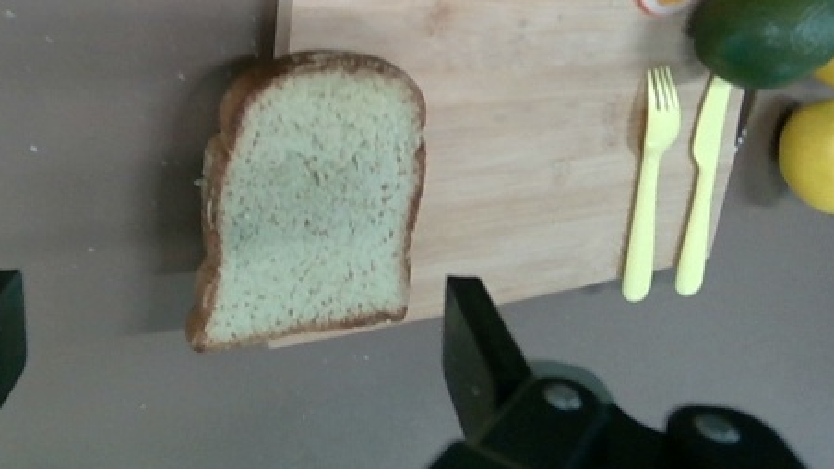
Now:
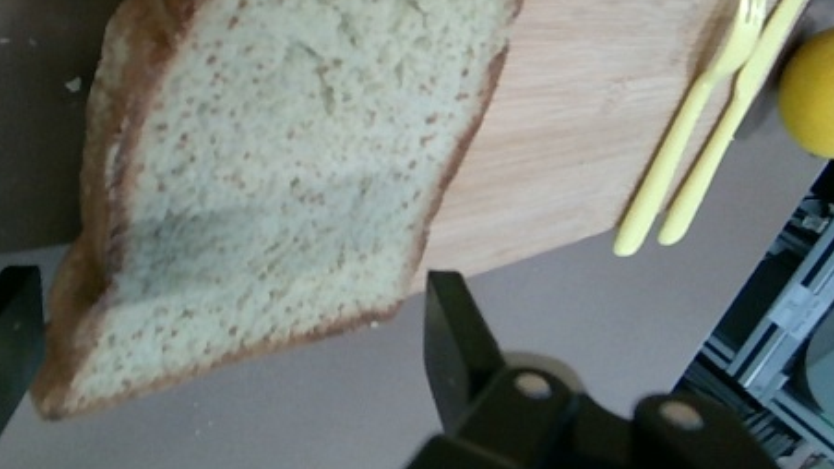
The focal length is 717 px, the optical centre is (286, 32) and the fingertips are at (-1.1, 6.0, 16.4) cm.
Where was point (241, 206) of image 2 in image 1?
[279, 235]
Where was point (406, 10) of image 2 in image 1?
[348, 129]
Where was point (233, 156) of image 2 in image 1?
[268, 208]
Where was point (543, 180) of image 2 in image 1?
[521, 234]
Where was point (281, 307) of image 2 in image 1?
[318, 300]
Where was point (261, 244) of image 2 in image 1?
[296, 259]
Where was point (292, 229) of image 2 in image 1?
[313, 251]
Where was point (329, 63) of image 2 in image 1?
[310, 159]
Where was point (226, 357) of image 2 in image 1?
[290, 329]
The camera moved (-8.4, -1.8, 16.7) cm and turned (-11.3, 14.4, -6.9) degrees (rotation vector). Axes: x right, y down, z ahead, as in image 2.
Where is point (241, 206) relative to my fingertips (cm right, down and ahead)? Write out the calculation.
In image 1: (279, 235)
Lens distortion: small
Without the rotation = (279, 235) rotated by (11.3, -14.4, 6.9) degrees = (82, 80)
Parallax in x = 82 - 241 = -159 px
Pixels from centre = 82 - 286 = -204 px
Depth = (focal length · move right - pixels from centre · move ahead) / parallax = (717 · (-8.4) - (-204) · 16.7) / (-159) = (-6022.8 - (-3406.8)) / (-159) = -2616 / (-159) = 16.5 cm
Right of the camera = (x - centre x) · depth / focal length = (241 - 286) · 16.5 / 717 = -1.0 cm
Down from the camera = (y - centre y) · depth / focal length = (206 - 32) · 16.5 / 717 = 4.0 cm
From the fingertips = (right, down, depth) - fingertips = (-1.0, 4.0, 16.5) - (-1.1, 6.0, 16.4) = (0.1, -2.0, 0.1) cm
If I closed now, would that point be between the fingertips? no
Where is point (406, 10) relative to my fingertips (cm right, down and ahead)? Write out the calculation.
In image 1: (348, 129)
Lens distortion: small
Without the rotation = (348, 129) rotated by (11.3, -14.4, 6.9) degrees = (163, -17)
Parallax in x = 163 - 406 = -243 px
Pixels from centre = 163 - 286 = -123 px
Depth = (focal length · move right - pixels from centre · move ahead) / parallax = (717 · (-8.4) - (-123) · 16.7) / (-243) = (-6022.8 - (-2054.1)) / (-243) = -3968.7 / (-243) = 16.3 cm
Right of the camera = (x - centre x) · depth / focal length = (406 - 286) · 16.3 / 717 = 2.7 cm
Down from the camera = (y - centre y) · depth / focal length = (10 - 32) · 16.3 / 717 = -0.5 cm
From the fingertips = (right, down, depth) - fingertips = (2.7, -0.5, 16.3) - (-1.1, 6.0, 16.4) = (3.8, -6.5, -0.1) cm
If I closed now, would that point be between the fingertips? no
